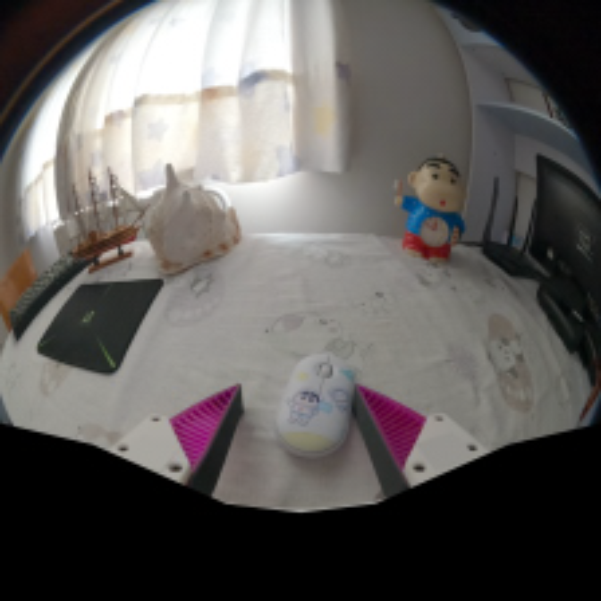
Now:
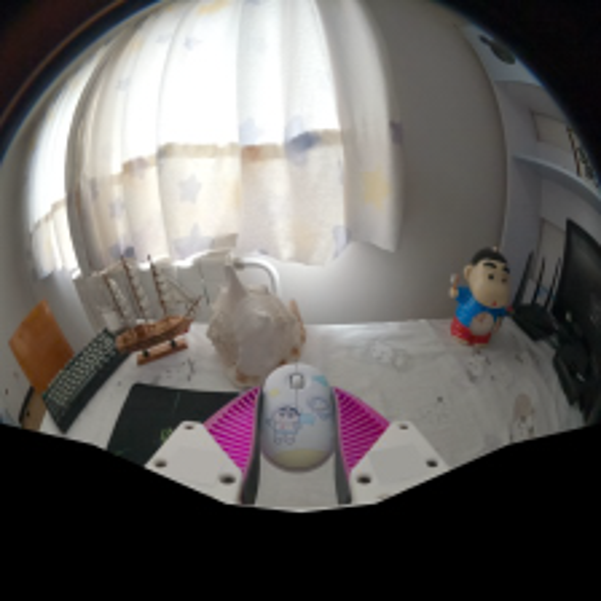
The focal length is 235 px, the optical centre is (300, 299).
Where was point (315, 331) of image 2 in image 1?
[250, 236]
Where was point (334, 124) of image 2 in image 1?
[284, 67]
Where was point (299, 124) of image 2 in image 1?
[250, 66]
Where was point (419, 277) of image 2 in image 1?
[376, 209]
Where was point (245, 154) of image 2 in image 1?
[204, 94]
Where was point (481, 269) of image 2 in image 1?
[425, 172]
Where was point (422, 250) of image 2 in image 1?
[378, 182]
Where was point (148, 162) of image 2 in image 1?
[126, 114]
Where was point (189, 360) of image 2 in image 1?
[129, 263]
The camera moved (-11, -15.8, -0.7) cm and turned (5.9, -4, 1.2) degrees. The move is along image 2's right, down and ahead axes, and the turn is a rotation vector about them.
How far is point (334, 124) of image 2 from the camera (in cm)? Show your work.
Match in image 1: (284, 67)
Lens distortion: too large to triangulate
Depth by eye ~ 44.6 cm
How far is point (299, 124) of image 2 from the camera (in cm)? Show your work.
Match in image 1: (250, 66)
Lens distortion: too large to triangulate
Depth by eye ~ 42.4 cm
